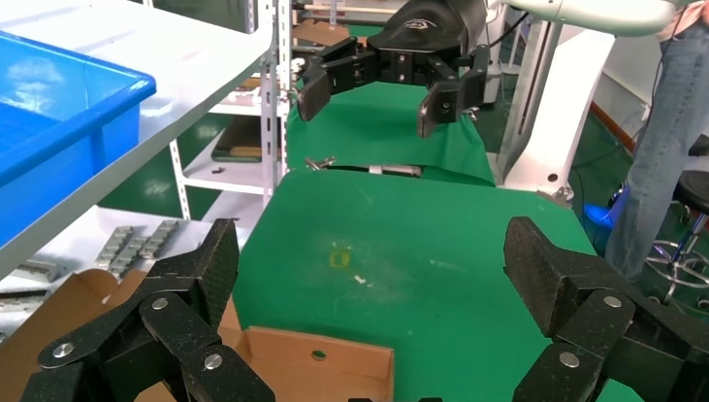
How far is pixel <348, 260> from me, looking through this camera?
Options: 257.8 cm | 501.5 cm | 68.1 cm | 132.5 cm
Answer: 68.1 cm
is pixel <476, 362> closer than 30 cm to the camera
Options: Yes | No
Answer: No
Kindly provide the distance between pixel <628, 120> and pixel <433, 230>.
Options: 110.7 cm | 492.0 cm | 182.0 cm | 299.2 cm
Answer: 299.2 cm
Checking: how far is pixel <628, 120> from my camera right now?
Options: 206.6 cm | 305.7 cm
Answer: 305.7 cm
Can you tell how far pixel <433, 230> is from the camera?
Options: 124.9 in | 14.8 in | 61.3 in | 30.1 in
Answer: 30.1 in
